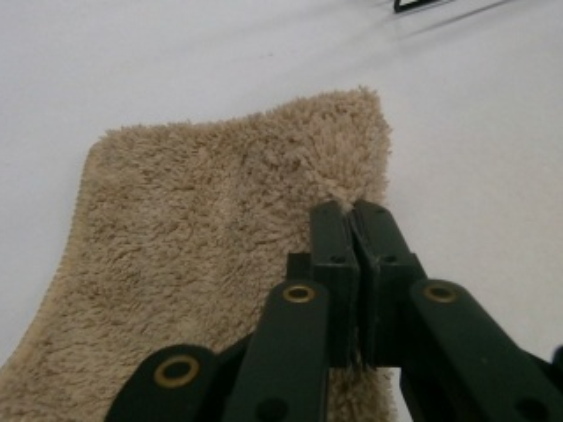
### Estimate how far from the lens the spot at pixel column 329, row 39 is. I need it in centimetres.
25.8

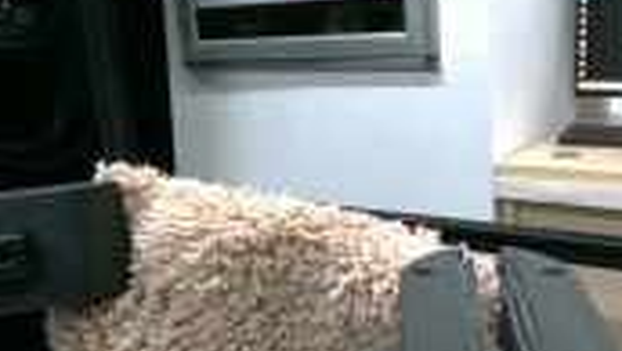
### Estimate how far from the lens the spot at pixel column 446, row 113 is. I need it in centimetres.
144.8

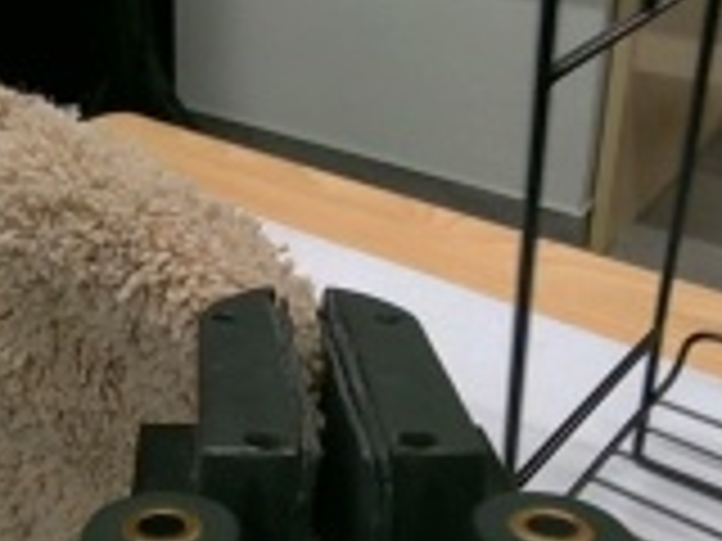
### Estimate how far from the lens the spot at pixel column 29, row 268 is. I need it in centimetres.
15.1

